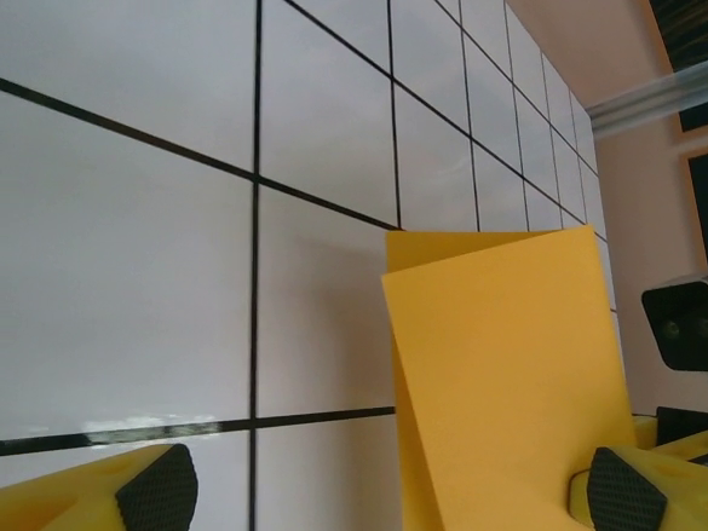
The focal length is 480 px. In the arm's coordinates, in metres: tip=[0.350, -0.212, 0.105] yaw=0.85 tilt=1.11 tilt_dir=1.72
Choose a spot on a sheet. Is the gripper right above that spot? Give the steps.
Sheet: at (508, 387)
Going straight down, the gripper lands at: (148, 455)
Error right in the picture ≈ 0.080 m
Error up in the picture ≈ 0.022 m
Picture right, in the arm's axes = (cos(yaw), sin(yaw)) = (cos(0.85), sin(0.85)) = (0.660, 0.751)
Picture up, in the arm's axes = (-sin(yaw), cos(yaw)) = (-0.751, 0.660)
Move = error right · picture right + error up · picture up = 0.080 · (0.660, 0.751) + 0.022 · (-0.751, 0.660) = (0.036, 0.075) m
Goal = tip + move = (0.350, -0.212) + (0.036, 0.075) = (0.386, -0.137) m
Length of the move = √(0.036² + 0.075²) = 0.083 m
Lined up (within 0.02 m)? 0.083 ≥ 0.02, so no
